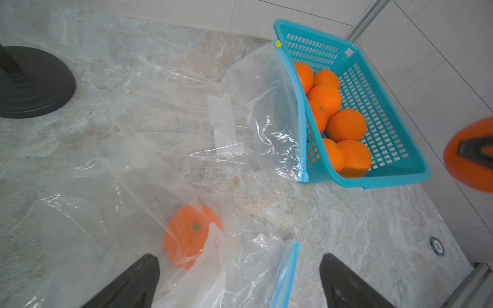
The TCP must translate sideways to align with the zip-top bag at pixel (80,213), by 0.198 metres to the left.
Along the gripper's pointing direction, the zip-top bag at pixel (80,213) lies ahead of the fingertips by 0.097 metres.
